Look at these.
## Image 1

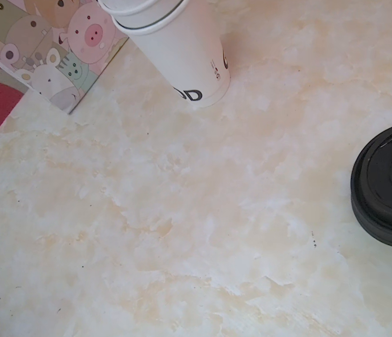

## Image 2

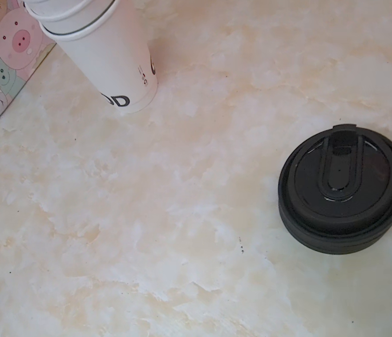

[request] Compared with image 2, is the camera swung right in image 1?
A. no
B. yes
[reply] A
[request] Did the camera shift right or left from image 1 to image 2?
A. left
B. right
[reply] B
